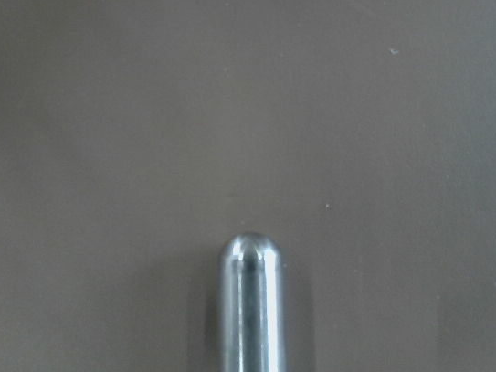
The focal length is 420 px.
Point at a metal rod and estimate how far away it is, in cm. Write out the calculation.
Position in the image: (253, 298)
Edges: (219, 303), (283, 302)
Size in pixels = sqrt((283 - 219)^2 + (303 - 302)^2) = 64 px
Physical size: about 2.4 cm
Distance = focal length * physical size / size in pixels = 420 * 2.4 / 64 = 15.8 cm
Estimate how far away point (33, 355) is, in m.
0.167
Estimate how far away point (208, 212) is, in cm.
16.9
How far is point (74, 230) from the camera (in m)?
0.171
